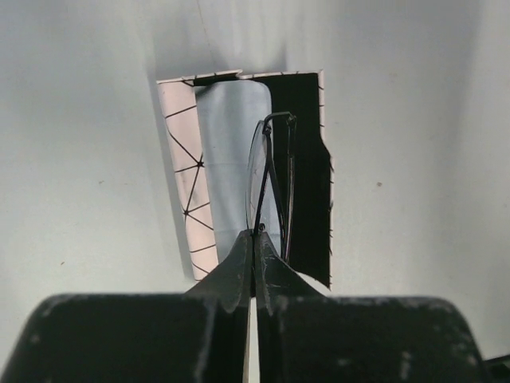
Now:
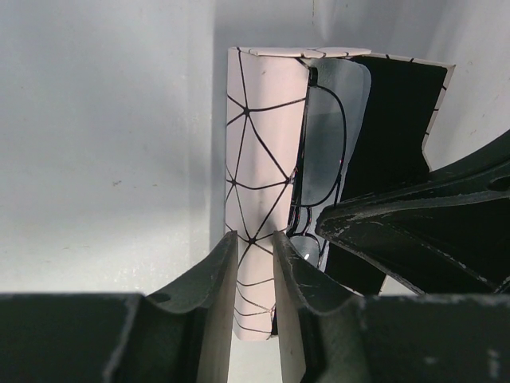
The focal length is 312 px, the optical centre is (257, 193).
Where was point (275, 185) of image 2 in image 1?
[190, 168]
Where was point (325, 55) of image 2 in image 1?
[196, 76]
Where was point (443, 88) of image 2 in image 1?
[320, 89]
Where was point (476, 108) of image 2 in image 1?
[430, 106]
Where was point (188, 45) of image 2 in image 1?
[133, 86]
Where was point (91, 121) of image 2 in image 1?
[83, 135]
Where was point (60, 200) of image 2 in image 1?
[71, 184]
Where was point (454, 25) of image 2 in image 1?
[361, 41]
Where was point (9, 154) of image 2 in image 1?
[42, 155]
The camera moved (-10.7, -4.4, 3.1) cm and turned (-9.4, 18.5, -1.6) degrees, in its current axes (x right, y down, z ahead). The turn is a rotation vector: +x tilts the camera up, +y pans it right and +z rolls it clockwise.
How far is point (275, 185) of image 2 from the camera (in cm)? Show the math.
Match in image 1: (190, 168)
Lens distortion: small
Without the rotation = (190, 168) rotated by (9.4, -18.5, 1.6) degrees = (70, 104)
Parallax in x = 70 − 275 = -205 px
Pixels from centre = 70 − 257 = -187 px
Depth = (focal length × move right − pixels from centre × move ahead) ÷ parallax = (312 × (-10.7) − (-187) × 3.1) ÷ (-205) = (-3338.4 − (-579.7)) ÷ (-205) = -2758.7 ÷ (-205) = 13.5 cm
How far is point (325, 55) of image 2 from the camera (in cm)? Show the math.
Match in image 1: (196, 76)
Lens distortion: small
Without the rotation = (196, 76) rotated by (9.4, -18.5, 1.6) degrees = (74, -12)
Parallax in x = 74 − 325 = -251 px
Pixels from centre = 74 − 257 = -183 px
Depth = (focal length × move right − pixels from centre × move ahead) ÷ parallax = (312 × (-10.7) − (-183) × 3.1) ÷ (-251) = (-3338.4 − (-567.3)) ÷ (-251) = -2771.1 ÷ (-251) = 11.0 cm
